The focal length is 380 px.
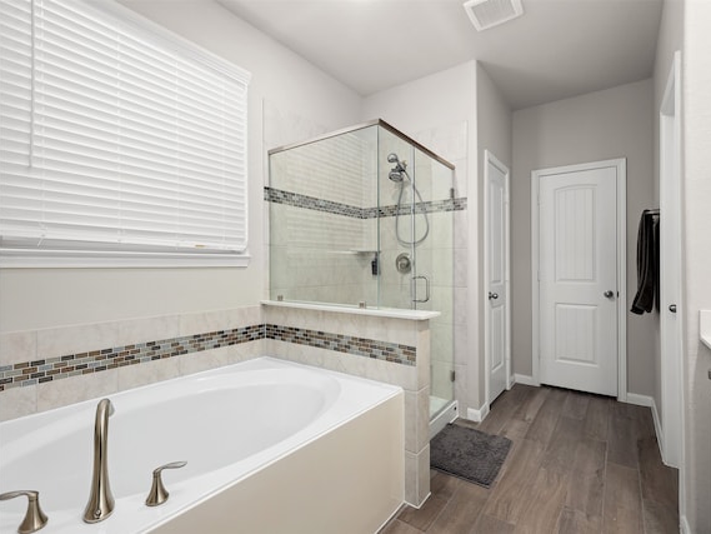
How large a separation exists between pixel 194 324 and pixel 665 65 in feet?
9.89

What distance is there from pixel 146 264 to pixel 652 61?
372 centimetres

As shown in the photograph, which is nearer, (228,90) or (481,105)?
(228,90)

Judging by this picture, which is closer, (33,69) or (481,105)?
(33,69)

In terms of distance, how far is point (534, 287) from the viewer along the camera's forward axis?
3609 mm

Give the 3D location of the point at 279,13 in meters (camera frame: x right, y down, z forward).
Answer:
(-0.47, -1.56, 2.34)

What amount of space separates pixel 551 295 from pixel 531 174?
116 cm

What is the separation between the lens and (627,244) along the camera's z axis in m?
3.17

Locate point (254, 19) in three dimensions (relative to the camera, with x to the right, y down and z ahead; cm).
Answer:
(-64, -155, 239)

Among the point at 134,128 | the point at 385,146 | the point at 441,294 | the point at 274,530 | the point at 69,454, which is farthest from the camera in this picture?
the point at 441,294

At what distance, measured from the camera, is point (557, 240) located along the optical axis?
350 cm

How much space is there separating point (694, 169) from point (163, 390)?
2494 millimetres

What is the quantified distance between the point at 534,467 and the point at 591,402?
1381mm

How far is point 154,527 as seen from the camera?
95 cm

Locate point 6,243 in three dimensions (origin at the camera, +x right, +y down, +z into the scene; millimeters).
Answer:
(-1311, -89, 1436)

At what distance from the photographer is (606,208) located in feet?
10.8

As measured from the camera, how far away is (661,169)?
225cm

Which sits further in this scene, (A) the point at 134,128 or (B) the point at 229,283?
(B) the point at 229,283

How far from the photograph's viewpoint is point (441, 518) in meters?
1.78

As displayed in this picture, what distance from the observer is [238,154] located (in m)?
2.31

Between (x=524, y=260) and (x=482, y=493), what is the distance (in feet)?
7.61

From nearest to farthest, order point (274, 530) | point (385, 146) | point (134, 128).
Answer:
1. point (274, 530)
2. point (134, 128)
3. point (385, 146)

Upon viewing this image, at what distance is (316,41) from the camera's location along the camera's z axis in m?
2.64
